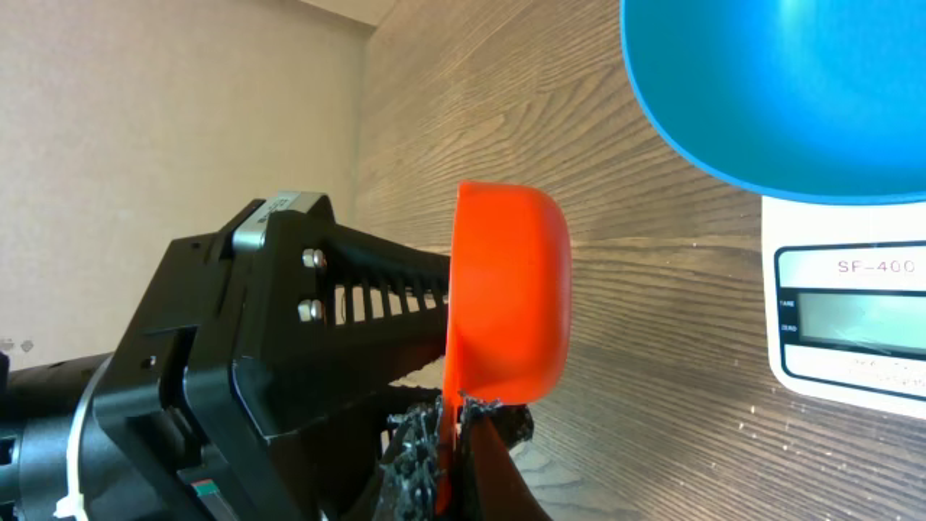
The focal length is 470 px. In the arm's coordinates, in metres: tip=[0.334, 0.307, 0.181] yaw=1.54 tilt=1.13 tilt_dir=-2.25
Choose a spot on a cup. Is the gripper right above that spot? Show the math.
Cup: pixel (505, 295)
Where the gripper would land: (844, 383)
Error right in the image ~ 0.005 m, ignoring height (the point only appears left of the landing spot because of the viewpoint)
Error up in the image ~ 0.027 m
Image right, in the arm's axes = (cos(yaw), sin(yaw)) = (cos(1.54), sin(1.54)) = (0.031, 1.000)
Image up, in the arm's axes = (-sin(yaw), cos(yaw)) = (-1.000, 0.031)
Move = error right * image right + error up * image up = 0.005 * (0.031, 1.000) + 0.027 * (-1.000, 0.031) = (-0.027, 0.006) m
New position = tip + move = (0.334, 0.307) + (-0.027, 0.006) = (0.307, 0.313) m
Distance to move = sqrt((-0.027)**2 + 0.006**2) = 0.028 m
Lined up (within 0.02 m)? 0.028 >= 0.02, so no
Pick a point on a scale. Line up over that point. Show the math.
Scale: pixel (848, 313)
Where the gripper would land: (844, 383)
Error right in the image ~ 0.005 m
Error up in the image ~ 0.026 m
Image right, in the arm's axes = (cos(yaw), sin(yaw)) = (cos(1.54), sin(1.54)) = (0.031, 1.000)
Image up, in the arm's axes = (-sin(yaw), cos(yaw)) = (-1.000, 0.031)
Move = error right * image right + error up * image up = 0.005 * (0.031, 1.000) + 0.026 * (-1.000, 0.031) = (-0.026, 0.006) m
New position = tip + move = (0.334, 0.307) + (-0.026, 0.006) = (0.308, 0.313) m
Distance to move = sqrt((-0.026)**2 + 0.006**2) = 0.027 m
Lined up before moving (within 0.02 m)? 0.027 >= 0.02, so no
